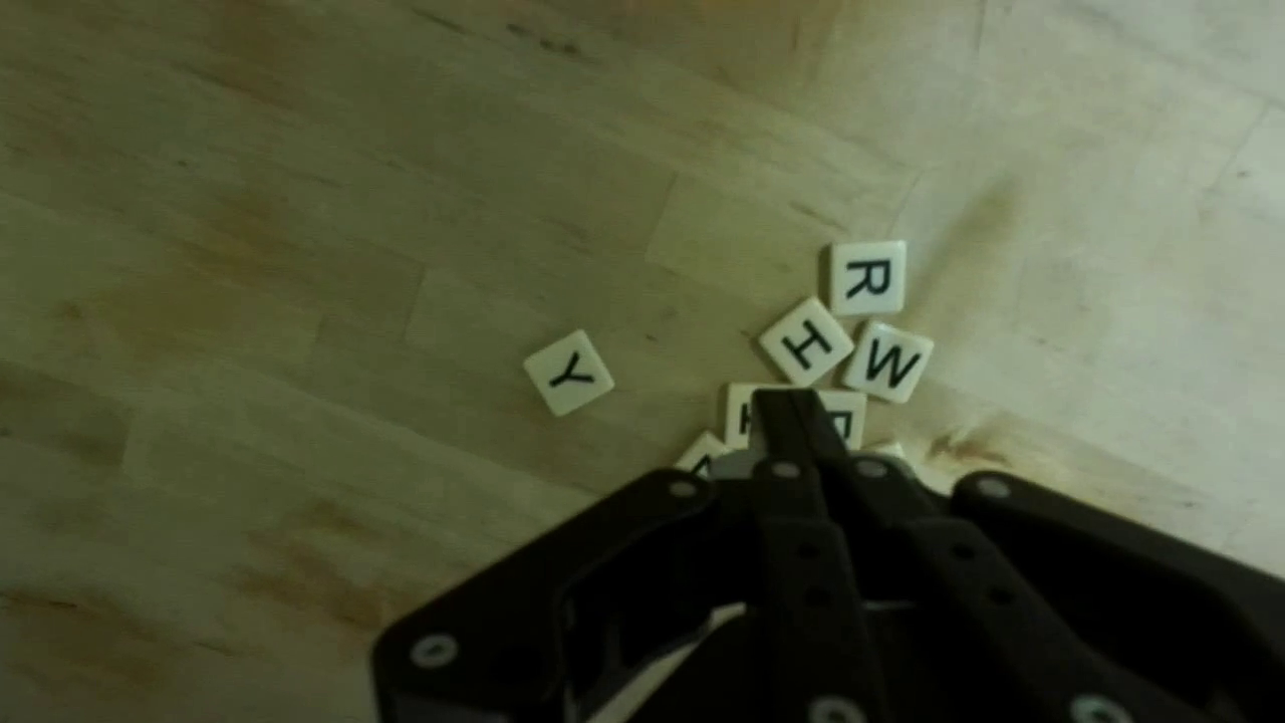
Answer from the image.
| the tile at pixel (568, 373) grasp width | 19 mm |
